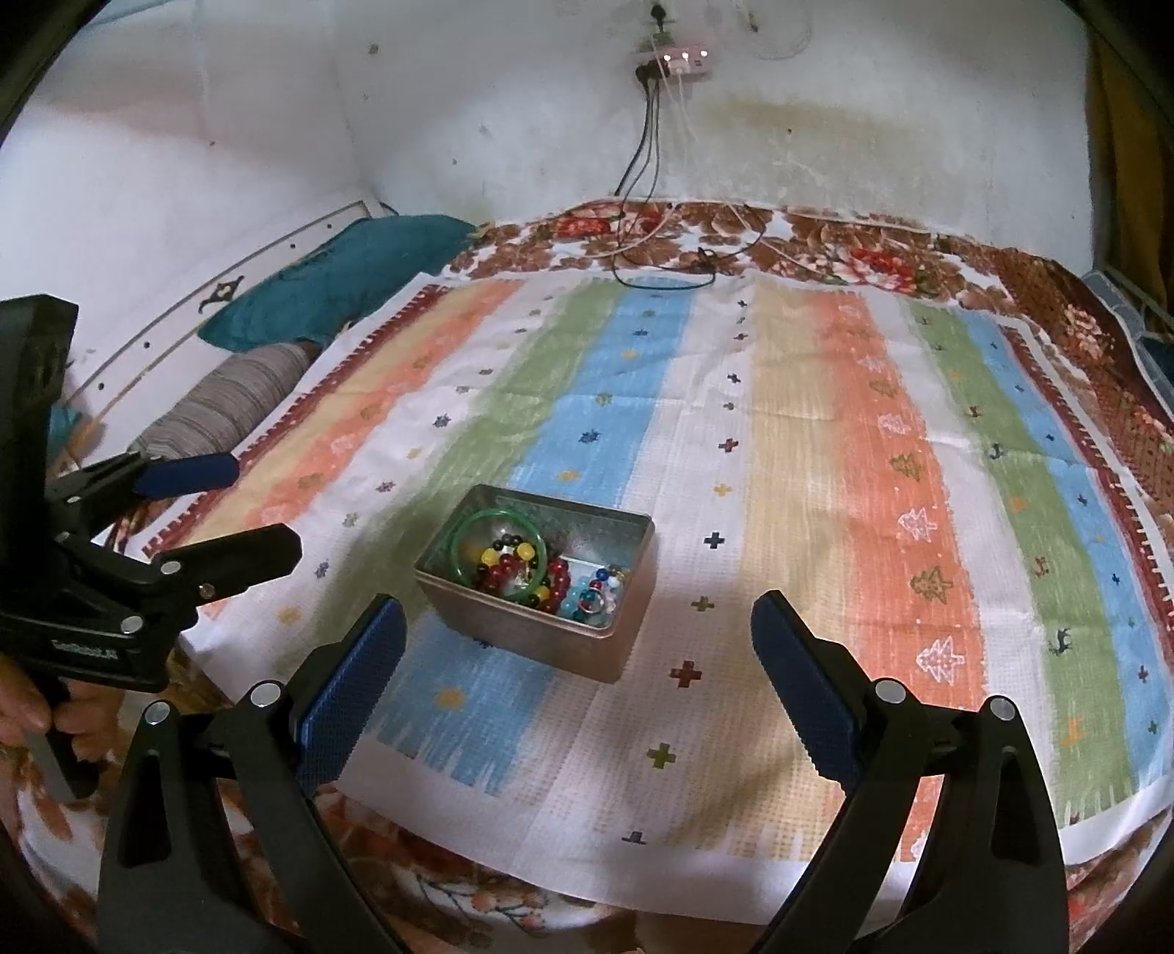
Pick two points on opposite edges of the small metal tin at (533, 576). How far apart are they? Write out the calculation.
Real span ≈ 11.3 cm
Endpoints: (509, 650), (560, 499)
Span in pixels = √((560 − 509)² + (650 − 499)²) = 159 px
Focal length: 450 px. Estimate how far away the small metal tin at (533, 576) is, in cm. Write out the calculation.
Depth = focal length × real span ÷ span in pixels = 450 × 11.3 ÷ 159 = 32.0 cm
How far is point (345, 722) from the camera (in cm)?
7.4
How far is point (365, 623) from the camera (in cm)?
9.2
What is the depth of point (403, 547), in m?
0.381
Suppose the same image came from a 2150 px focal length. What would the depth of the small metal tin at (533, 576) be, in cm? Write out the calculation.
Depth = focal length × real span ÷ span in pixels = 2150 × 11.3 ÷ 159 = 152.8 cm
